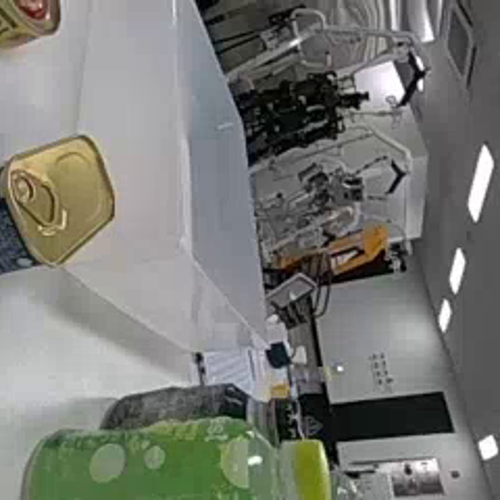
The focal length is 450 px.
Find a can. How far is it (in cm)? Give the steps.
Position in the image: (15, 215)
Edge pixels: (6, 164), (46, 264)
Apparent size = √((46 - 6)² + (264 - 164)²) = 108 px
Physical size ≈ 4.9 cm
Depth = focal length · physical size / apparent size = 450 · 4.9 / 108 = 20.4 cm
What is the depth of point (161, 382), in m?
0.418
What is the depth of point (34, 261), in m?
0.211
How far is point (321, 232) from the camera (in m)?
4.744
